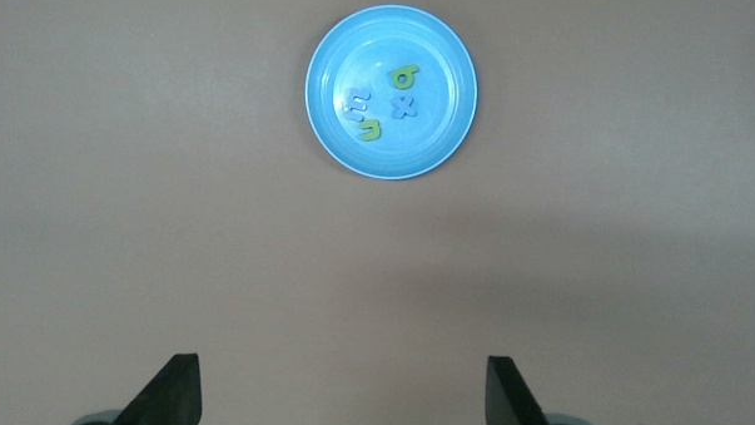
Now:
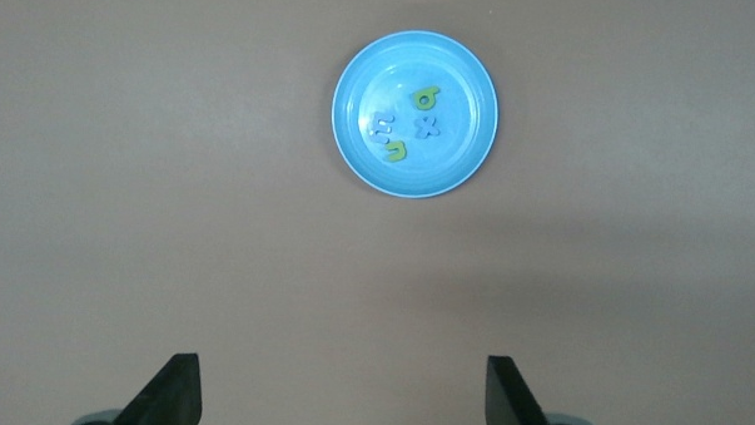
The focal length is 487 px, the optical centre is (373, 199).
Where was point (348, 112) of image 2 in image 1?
[323, 86]
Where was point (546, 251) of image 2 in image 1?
[518, 240]
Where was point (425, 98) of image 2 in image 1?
[403, 77]
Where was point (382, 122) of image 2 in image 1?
[357, 99]
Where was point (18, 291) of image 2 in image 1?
out of view
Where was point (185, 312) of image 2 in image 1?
[142, 288]
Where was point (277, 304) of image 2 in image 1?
[239, 283]
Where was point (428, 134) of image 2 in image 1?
[405, 114]
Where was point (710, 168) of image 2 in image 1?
[685, 165]
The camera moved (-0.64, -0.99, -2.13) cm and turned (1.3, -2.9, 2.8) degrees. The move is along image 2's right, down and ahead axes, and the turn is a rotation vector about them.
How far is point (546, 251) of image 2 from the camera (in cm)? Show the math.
Match in image 1: (518, 240)
Lens distortion: small
With the camera's turn undone = (518, 240) rotated by (-1.3, 2.9, -2.8) degrees = (548, 244)
Parallax in y = 244 - 251 = -7 px, too small to triangulate
Depth: about 61.6 cm
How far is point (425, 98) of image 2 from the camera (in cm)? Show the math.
Match in image 1: (403, 77)
Lens distortion: small
With the camera's turn undone = (403, 77) rotated by (-1.3, 2.9, -2.8) degrees = (422, 86)
Parallax in y = 86 - 98 = -12 px
Pixels from centre = 86 - 199 = -113 px
Depth = (focal length * move down - pixels from centre * move ahead) / parallax = (487 * (-0.99) - (-113) * (-2.13)) / (-12) = (-482.13 - 240.69) / (-12) = -722.82 / (-12) = 60.2 cm
